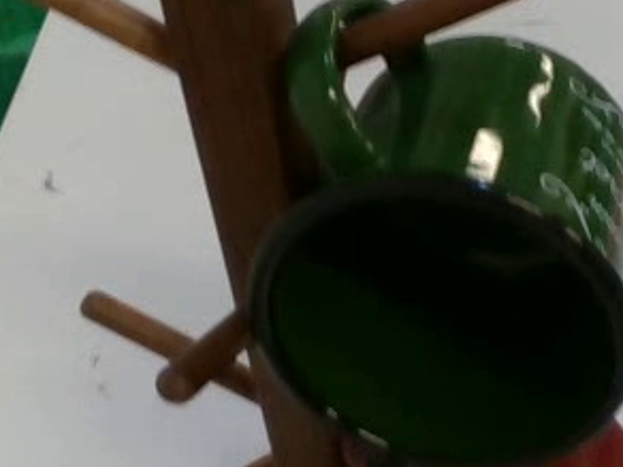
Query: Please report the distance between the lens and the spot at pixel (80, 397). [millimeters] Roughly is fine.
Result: 594
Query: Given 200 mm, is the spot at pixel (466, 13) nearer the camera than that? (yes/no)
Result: No
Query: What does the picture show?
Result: A glossy green mug hangs by its handle from a peg on a wooden mug rack.
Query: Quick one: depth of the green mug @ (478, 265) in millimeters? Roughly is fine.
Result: 358
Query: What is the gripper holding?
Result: No gripper is visible.
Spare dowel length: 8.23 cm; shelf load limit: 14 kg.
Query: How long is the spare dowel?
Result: The spare dowel is 8.23 cm long.
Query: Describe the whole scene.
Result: A brown wooden stand with several pegs rises over a white surface, and a shiny mug with pale writing on its side hangs from one of the pegs with its dark opening facing the camera. There is a bit of green at the upper left corner and something red at the lower right.
